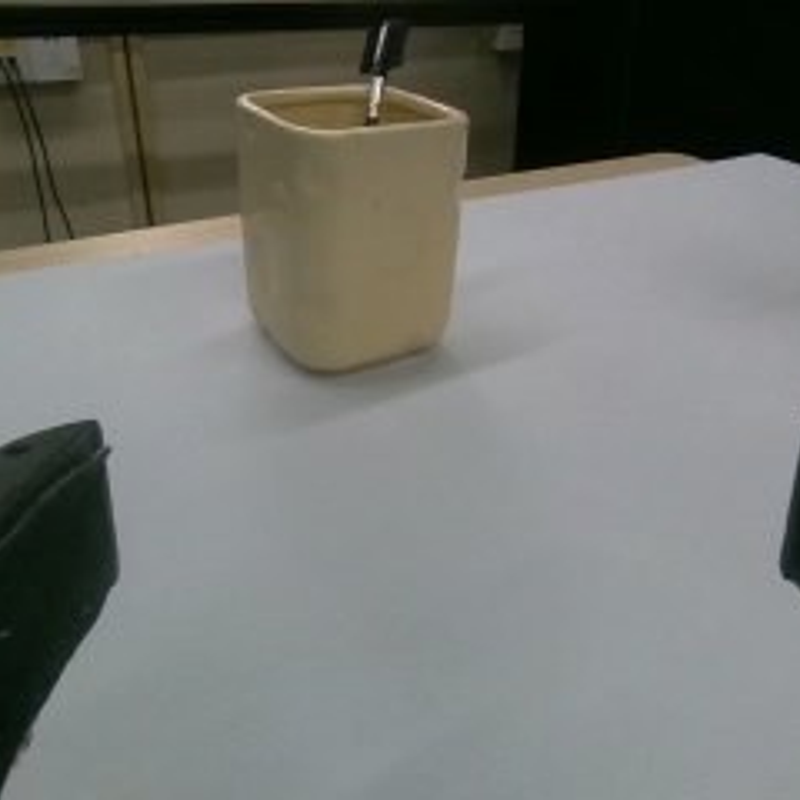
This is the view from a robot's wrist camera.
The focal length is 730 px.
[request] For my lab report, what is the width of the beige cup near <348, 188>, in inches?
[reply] 3.7 inches.
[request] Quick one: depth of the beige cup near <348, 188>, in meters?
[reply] 0.278 meters.
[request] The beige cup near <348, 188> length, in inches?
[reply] 5.3 inches.
